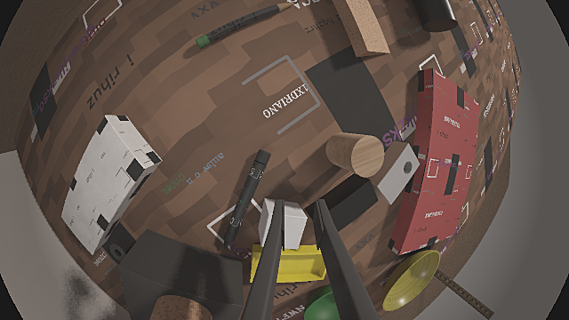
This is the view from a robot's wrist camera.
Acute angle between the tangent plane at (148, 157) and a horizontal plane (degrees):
90°
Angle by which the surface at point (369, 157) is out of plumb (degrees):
90°
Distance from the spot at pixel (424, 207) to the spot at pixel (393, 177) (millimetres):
86 mm
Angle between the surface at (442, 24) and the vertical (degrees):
0°
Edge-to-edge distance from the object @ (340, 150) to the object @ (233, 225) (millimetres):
54 mm
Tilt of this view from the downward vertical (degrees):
15°
